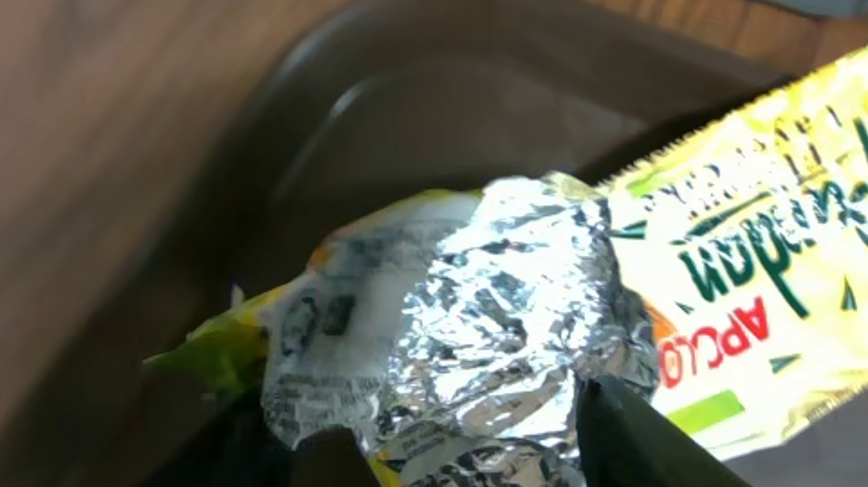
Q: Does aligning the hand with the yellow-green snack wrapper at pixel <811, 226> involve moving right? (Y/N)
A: Y
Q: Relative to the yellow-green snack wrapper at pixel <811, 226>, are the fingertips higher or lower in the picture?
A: Lower
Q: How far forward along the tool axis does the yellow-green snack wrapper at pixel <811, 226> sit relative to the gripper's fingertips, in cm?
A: About 2.1 cm
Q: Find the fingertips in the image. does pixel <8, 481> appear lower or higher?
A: Lower
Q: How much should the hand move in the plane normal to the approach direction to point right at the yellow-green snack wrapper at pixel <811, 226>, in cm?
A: Right 6.8 cm and up 2.2 cm
